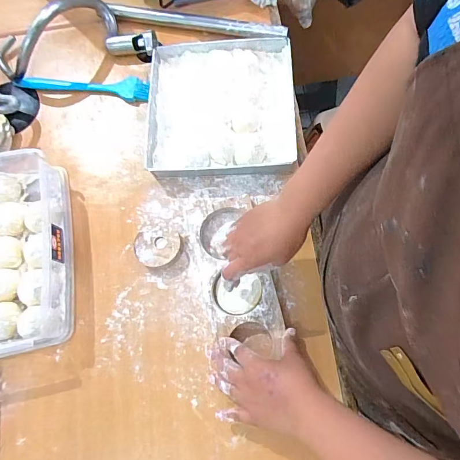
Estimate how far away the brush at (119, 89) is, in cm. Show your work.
Edge pixels: (16, 85), (149, 85)
True size across the view ≈ 22.6 cm
Size in pixels = 149 - 16 = 133 px
Focal length ≈ 370 px
Distance = focal length * true size / size in pixels = 370 * 22.6 / 133 = 62.9 cm
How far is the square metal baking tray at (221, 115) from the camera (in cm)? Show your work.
Edge pixels: (148, 106), (294, 106)
True size across the view ≈ 23.5 cm
Size in pixels = 294 - 148 = 146 px
Distance = focal length * true size / size in pixels = 370 * 23.5 / 146 = 59.6 cm
